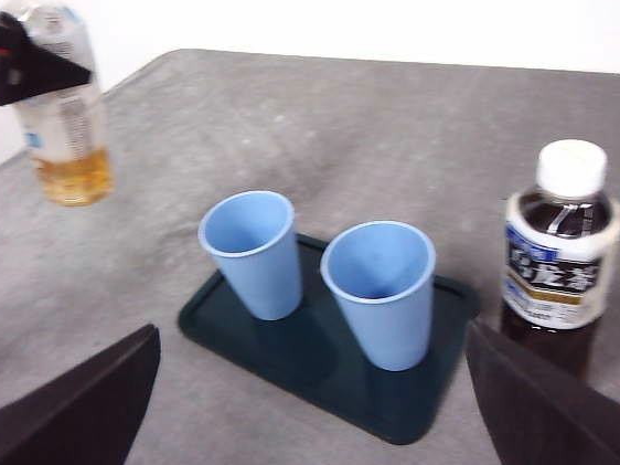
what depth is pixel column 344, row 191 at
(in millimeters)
604
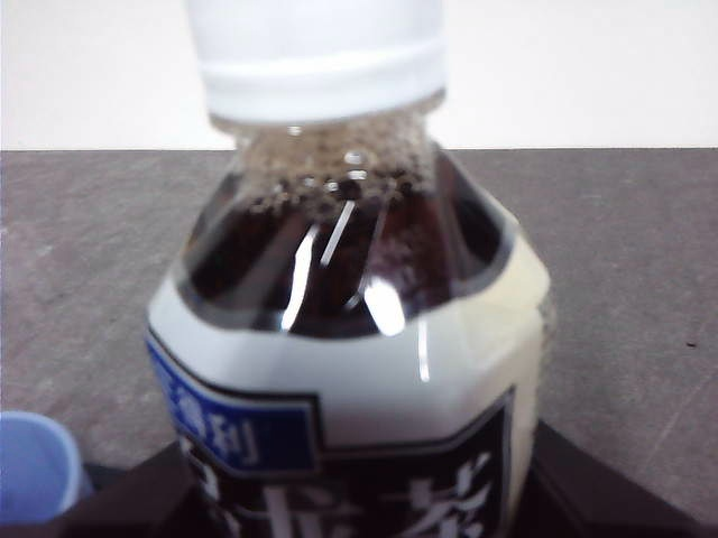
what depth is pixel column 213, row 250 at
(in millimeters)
75
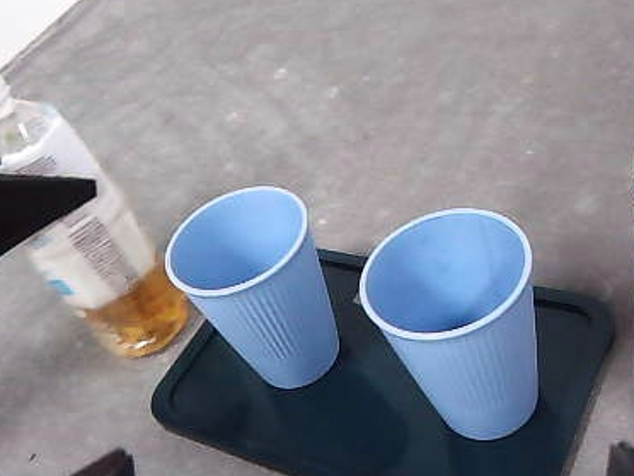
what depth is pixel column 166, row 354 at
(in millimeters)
540
